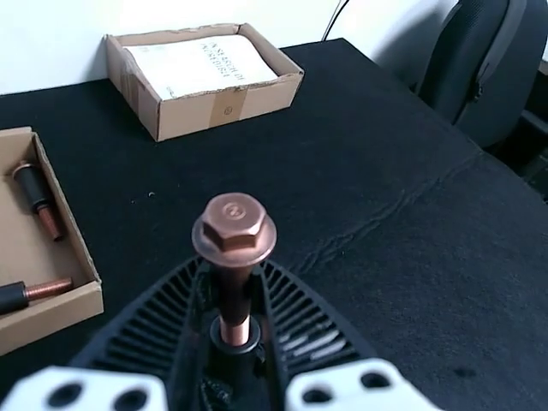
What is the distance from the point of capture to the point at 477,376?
0.29 metres

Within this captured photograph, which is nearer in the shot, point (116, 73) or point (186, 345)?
point (186, 345)

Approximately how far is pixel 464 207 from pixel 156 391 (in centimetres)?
40.7

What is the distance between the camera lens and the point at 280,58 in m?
0.46

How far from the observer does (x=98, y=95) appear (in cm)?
40.0

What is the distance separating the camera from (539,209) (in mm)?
443

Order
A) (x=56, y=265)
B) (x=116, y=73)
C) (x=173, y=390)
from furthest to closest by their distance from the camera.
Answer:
(x=116, y=73), (x=56, y=265), (x=173, y=390)

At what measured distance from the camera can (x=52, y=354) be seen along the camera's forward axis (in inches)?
9.69

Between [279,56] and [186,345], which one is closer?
[186,345]

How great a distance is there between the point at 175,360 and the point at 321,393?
3.2 cm

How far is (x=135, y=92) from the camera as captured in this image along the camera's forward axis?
36.6cm

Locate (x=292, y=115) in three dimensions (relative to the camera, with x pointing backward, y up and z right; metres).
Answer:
(-0.454, 0.108, 0.023)

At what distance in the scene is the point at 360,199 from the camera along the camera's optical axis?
1.262 feet

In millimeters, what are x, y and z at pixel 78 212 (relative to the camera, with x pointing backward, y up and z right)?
(-311, -4, -156)

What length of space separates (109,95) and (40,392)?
1.274ft

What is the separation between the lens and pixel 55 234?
0.950 ft

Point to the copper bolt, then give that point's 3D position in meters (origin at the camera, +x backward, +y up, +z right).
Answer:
[234,230], at (-0.099, -0.006, -0.010)

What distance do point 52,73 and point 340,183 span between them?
31.3 cm
